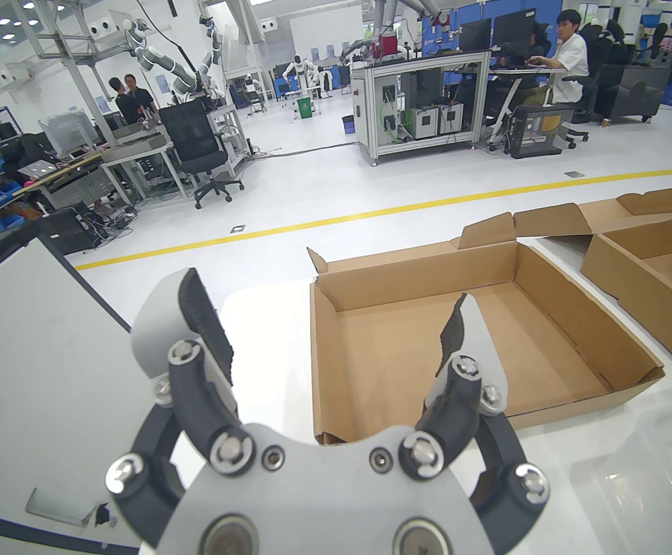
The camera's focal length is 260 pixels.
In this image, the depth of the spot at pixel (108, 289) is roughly 1.9 metres.
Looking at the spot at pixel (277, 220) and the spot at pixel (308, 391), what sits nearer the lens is the spot at pixel (308, 391).
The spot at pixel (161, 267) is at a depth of 2.0 metres.
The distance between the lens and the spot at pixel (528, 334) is 0.3 metres.
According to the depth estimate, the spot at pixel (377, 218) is 2.1 metres from the camera.
